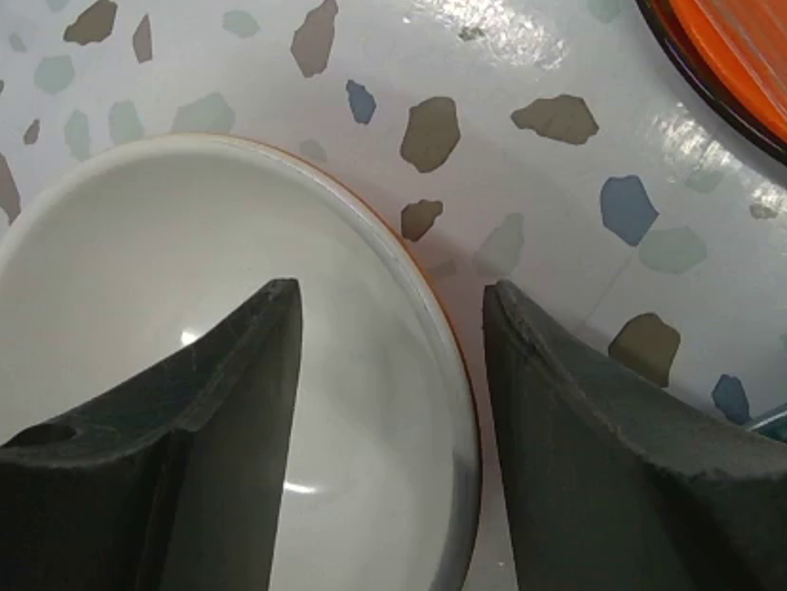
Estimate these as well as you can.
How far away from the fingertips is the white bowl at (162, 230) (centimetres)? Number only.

5.7

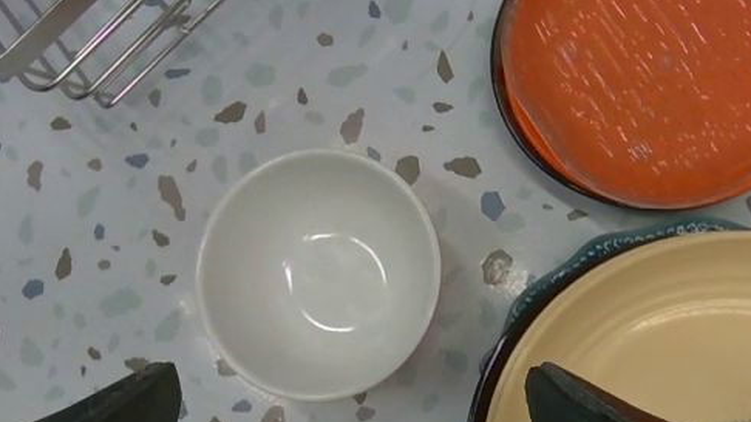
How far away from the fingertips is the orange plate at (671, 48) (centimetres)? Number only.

24.8

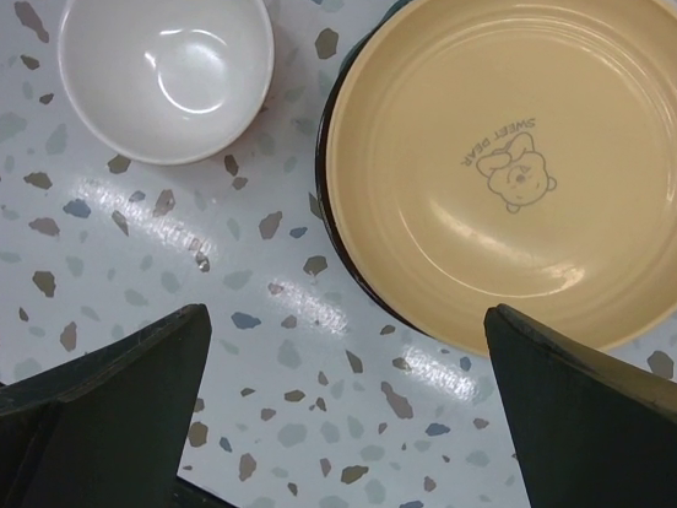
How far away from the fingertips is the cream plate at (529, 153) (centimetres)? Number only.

16.4

